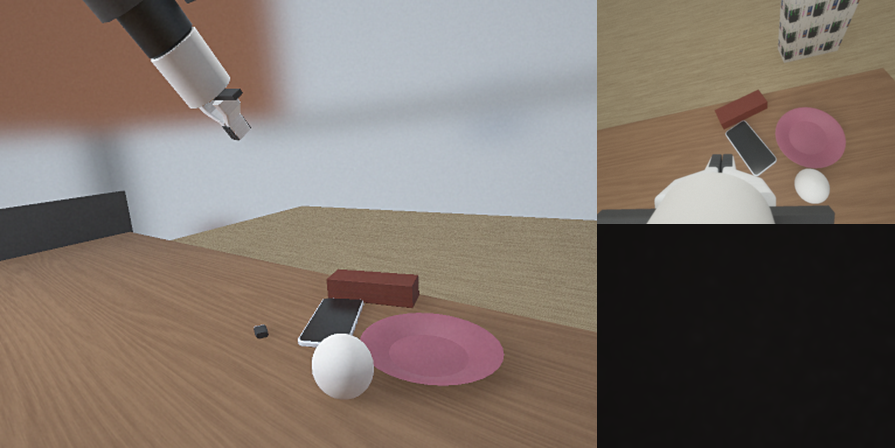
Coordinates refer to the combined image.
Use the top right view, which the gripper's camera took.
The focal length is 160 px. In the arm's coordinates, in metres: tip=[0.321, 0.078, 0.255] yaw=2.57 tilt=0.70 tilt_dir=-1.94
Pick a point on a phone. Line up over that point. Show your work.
Phone: at (751, 148)
Going straight down, the gripper lands at: (751, 194)
Offset right in the image ≈ 0.007 m
Offset up in the image ≈ 0.109 m
Image right, in the arm's axes = (cos(yaw), sin(yaw)) = (cos(2.57), sin(2.57)) = (-0.841, 0.541)
Image up, in the arm's axes = (-sin(yaw), cos(yaw)) = (-0.541, -0.841)
Move = offset right × image right + offset up × image up = 0.007 × (-0.841, 0.541) + 0.109 × (-0.541, -0.841) = (-0.065, -0.088) m
Goal = tip + move = (0.321, 0.078) + (-0.065, -0.088) = (0.256, -0.010) m
Distance to move = √((-0.065)² + (-0.088)²) = 0.109 m
Lined up already (within 0.02 m)? 0.109 ≥ 0.02, so no
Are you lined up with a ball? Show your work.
Ball: at (812, 185)
Going straight down, the gripper lands at: (751, 194)
Offset right in the image ≈ 0.124 m
Offset up in the image ≈ 0.007 m
Image right, in the arm's axes = (cos(yaw), sin(yaw)) = (cos(2.57), sin(2.57)) = (-0.841, 0.541)
Image up, in the arm's axes = (-sin(yaw), cos(yaw)) = (-0.541, -0.841)
Move = offset right × image right + offset up × image up = 0.124 × (-0.841, 0.541) + 0.007 × (-0.541, -0.841) = (-0.108, 0.061) m
Goal = tip + move = (0.321, 0.078) + (-0.108, 0.061) = (0.213, 0.139) m
Distance to move = √((-0.108)² + 0.061²) = 0.124 m
Lined up (within 0.02 m)? 0.124 ≥ 0.02, so no
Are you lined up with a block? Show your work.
Block: at (741, 109)
Going straight down, the gripper lands at: (751, 194)
Offset right in the image ≈ -0.010 m
Offset up in the image ≈ 0.215 m
Image right, in the arm's axes = (cos(yaw), sin(yaw)) = (cos(2.57), sin(2.57)) = (-0.841, 0.541)
Image up, in the arm's axes = (-sin(yaw), cos(yaw)) = (-0.541, -0.841)
Move = offset right × image right + offset up × image up = -0.010 × (-0.841, 0.541) + 0.215 × (-0.541, -0.841) = (-0.108, -0.186) m
Goal = tip + move = (0.321, 0.078) + (-0.108, -0.186) = (0.213, -0.108) m
Distance to move = √((-0.108)² + (-0.186)²) = 0.215 m
Lined up (within 0.02 m)? 0.215 ≥ 0.02, so no
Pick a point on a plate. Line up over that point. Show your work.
Plate: at (810, 137)
Going straight down, the gripper lands at: (751, 194)
Offset right in the image ≈ 0.164 m
Offset up in the image ≈ 0.127 m
Image right, in the arm's axes = (cos(yaw), sin(yaw)) = (cos(2.57), sin(2.57)) = (-0.841, 0.541)
Image up, in the arm's axes = (-sin(yaw), cos(yaw)) = (-0.541, -0.841)
Move = offset right × image right + offset up × image up = 0.164 × (-0.841, 0.541) + 0.127 × (-0.541, -0.841) = (-0.207, -0.018) m
Goal = tip + move = (0.321, 0.078) + (-0.207, -0.018) = (0.114, 0.060) m
Distance to move = √((-0.207)² + (-0.018)²) = 0.208 m
Lined up already (within 0.02 m)? 0.208 ≥ 0.02, so no
